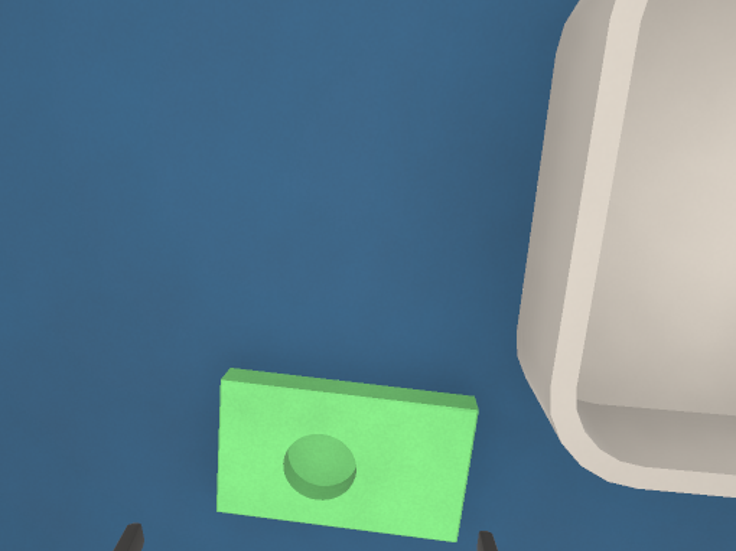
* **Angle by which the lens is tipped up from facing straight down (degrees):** 12 deg
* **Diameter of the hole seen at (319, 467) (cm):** 2 centimetres
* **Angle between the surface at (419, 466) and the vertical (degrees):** 90 deg
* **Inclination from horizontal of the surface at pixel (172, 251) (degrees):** 0 deg
